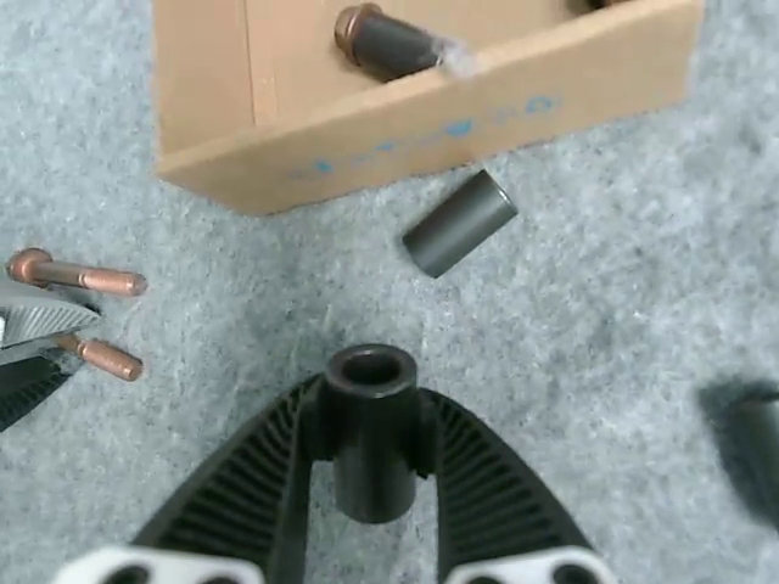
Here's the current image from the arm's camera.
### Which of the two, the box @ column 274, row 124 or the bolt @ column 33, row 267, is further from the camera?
bolt

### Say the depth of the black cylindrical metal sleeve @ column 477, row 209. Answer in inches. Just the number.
6.6

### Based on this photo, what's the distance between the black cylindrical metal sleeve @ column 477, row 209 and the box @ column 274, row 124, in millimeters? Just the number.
65

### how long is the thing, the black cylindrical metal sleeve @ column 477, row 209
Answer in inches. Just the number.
1.4

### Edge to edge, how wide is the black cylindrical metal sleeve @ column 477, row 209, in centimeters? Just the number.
1.7

